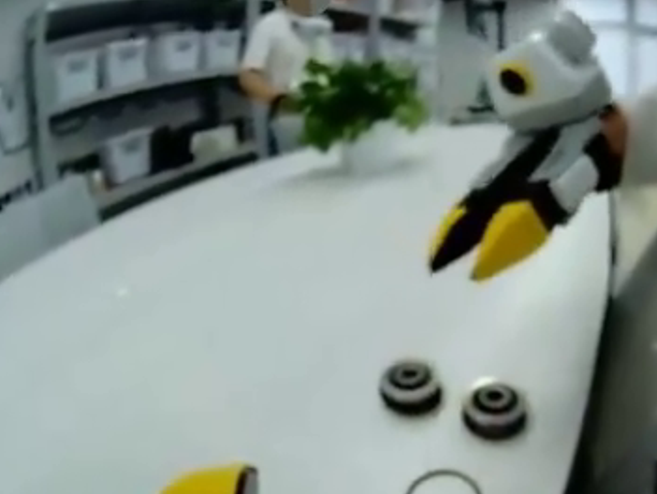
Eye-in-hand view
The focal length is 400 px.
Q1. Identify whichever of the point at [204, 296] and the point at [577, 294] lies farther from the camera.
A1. The point at [204, 296]

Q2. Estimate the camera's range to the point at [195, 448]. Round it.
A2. Approx. 25 centimetres

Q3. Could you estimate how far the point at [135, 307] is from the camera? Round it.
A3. Approx. 49 centimetres

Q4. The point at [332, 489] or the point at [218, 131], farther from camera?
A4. The point at [218, 131]

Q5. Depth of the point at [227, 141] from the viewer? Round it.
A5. Approx. 269 centimetres

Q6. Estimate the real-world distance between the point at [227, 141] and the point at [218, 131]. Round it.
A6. Approx. 11 centimetres

